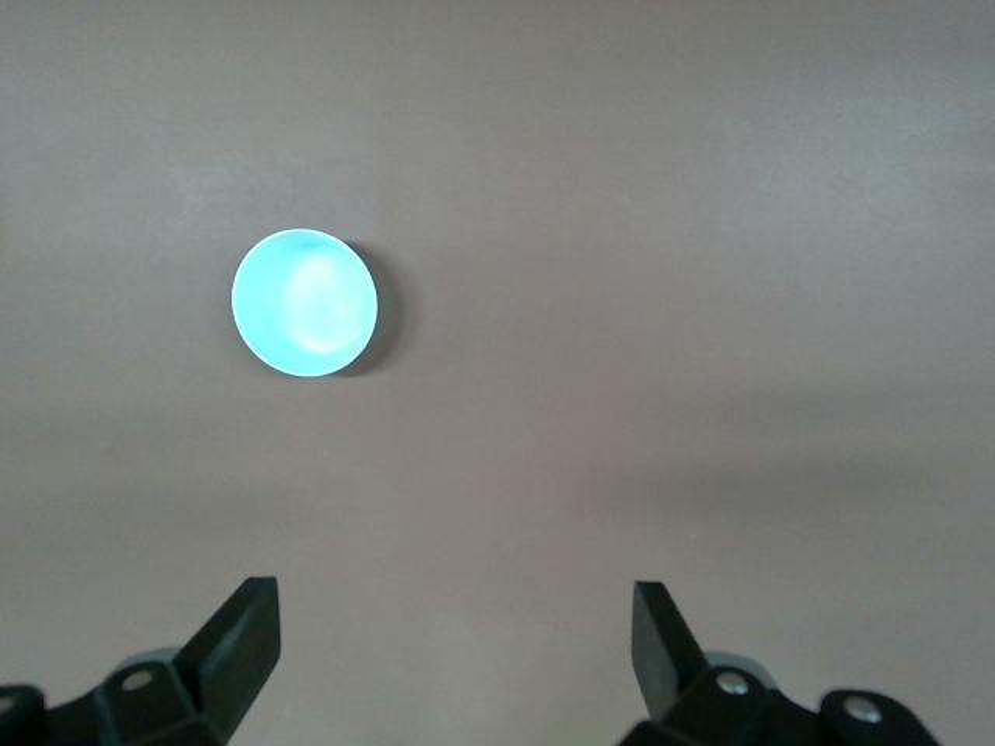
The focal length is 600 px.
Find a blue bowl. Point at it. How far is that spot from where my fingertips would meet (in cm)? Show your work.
Where the fingertips would meet: at (461, 594), depth ≈ 16.4 cm
Blue bowl: at (302, 288), depth ≈ 52.3 cm
Ahead = object depth - fingertip depth = 52.3 - 16.4 = 35.9 cm
Right of the fingertips ≈ -16.2 cm
Down from the fingertips ≈ -13.6 cm
Distance = sqrt(ahead^2 + right^2 + down^2) = sqrt(35.9^2 + (-16.2)^2 + (-13.6)^2) = 41.7 cm
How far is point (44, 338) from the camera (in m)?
0.539
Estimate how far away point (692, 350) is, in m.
0.528
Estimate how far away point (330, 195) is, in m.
0.513
